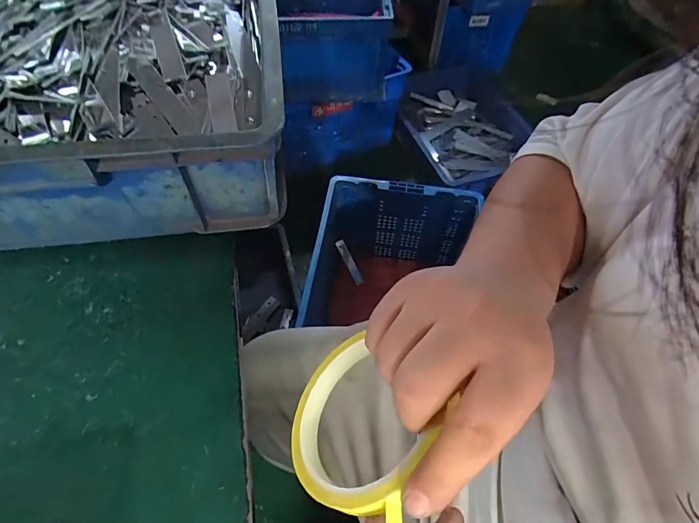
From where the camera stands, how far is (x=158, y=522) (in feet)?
0.945

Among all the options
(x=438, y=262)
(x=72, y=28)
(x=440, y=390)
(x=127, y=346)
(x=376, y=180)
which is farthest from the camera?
(x=438, y=262)

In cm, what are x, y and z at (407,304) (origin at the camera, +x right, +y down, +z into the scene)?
(2.8, 2.1, 19.5)

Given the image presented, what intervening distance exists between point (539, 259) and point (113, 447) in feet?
1.151

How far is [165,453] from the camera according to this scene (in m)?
0.313

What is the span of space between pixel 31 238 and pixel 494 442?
1.486ft

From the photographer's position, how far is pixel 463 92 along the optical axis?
184.8cm

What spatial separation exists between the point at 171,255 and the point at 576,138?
381mm

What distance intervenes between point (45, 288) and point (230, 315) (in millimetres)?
180

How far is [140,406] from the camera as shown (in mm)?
333

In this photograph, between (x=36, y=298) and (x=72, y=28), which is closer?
(x=36, y=298)

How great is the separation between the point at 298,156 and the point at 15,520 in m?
1.514

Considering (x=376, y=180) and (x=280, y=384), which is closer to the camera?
(x=280, y=384)

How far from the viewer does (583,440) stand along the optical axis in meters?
0.251

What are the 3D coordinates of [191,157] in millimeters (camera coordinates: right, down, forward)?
(-128, -84, 331)

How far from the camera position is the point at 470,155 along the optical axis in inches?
58.04

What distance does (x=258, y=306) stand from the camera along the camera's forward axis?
1.248 metres

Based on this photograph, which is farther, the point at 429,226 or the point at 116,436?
the point at 429,226

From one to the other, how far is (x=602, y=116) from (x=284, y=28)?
0.995 metres

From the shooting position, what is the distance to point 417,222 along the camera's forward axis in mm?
1139

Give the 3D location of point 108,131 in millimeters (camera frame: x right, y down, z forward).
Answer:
(-245, -133, 415)

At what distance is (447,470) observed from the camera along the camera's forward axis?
0.515 feet

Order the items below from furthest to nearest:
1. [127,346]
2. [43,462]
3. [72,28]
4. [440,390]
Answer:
[72,28] > [127,346] > [43,462] > [440,390]
